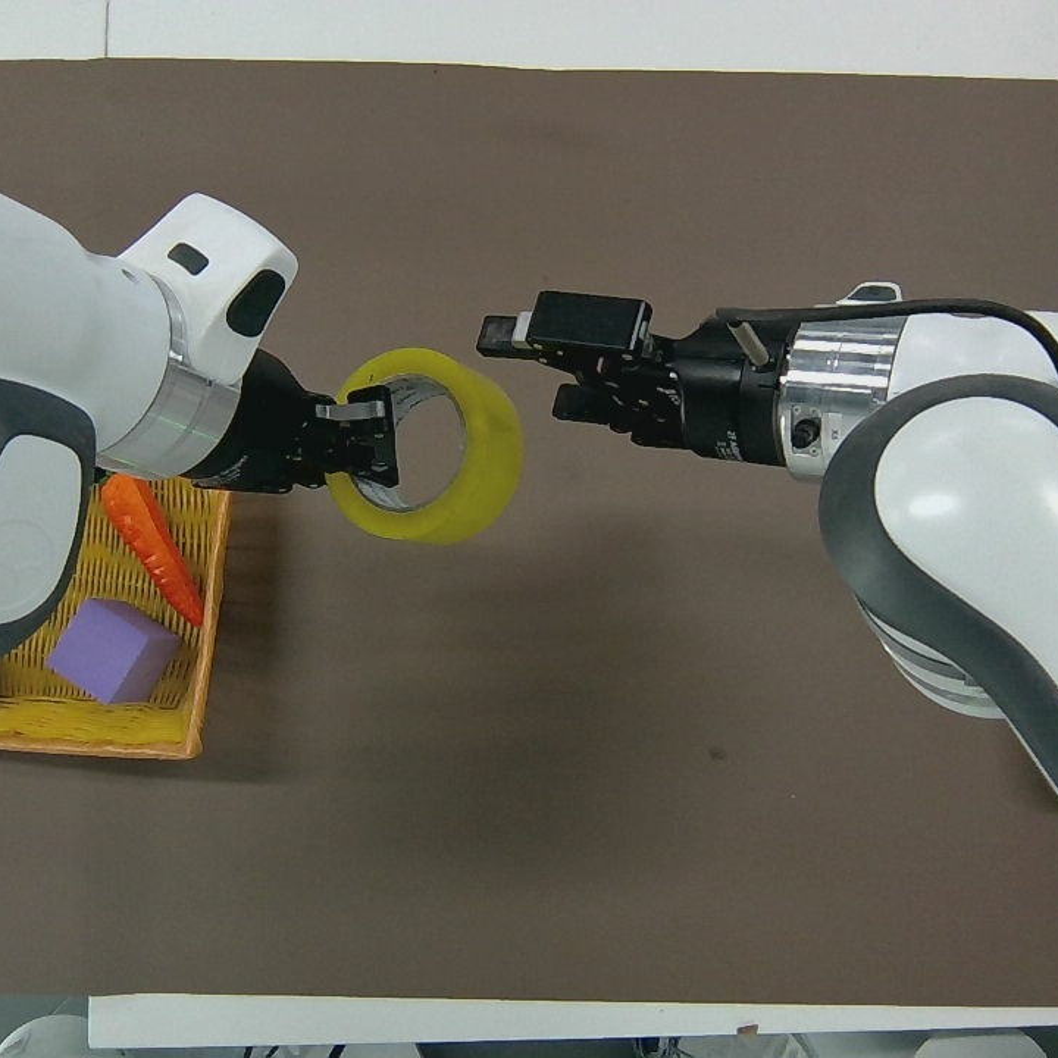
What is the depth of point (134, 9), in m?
0.889
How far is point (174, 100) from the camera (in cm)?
88.0
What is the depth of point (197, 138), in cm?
88.1
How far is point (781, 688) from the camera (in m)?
0.844
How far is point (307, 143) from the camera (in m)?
0.882
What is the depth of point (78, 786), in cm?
81.7
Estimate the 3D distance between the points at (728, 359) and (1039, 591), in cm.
20.9
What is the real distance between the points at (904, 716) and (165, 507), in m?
0.637
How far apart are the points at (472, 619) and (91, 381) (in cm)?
48.8
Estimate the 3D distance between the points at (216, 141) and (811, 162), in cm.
52.1
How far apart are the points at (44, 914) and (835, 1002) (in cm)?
64.6
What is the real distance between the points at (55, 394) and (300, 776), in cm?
53.3
